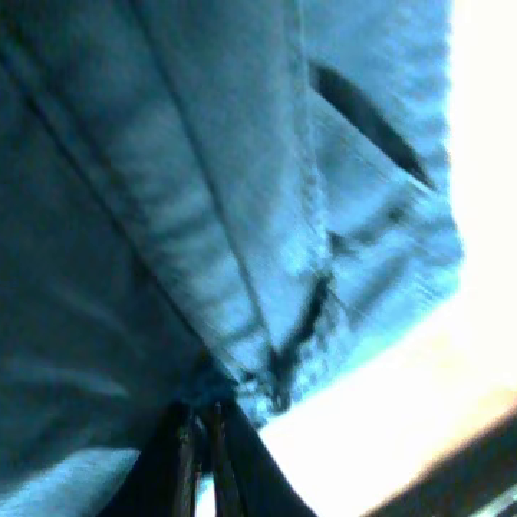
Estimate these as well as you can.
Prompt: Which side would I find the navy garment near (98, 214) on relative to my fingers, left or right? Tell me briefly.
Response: Going by the photo, left.

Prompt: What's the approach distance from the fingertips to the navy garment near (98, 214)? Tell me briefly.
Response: Roughly 1.6 cm ahead of the tips.

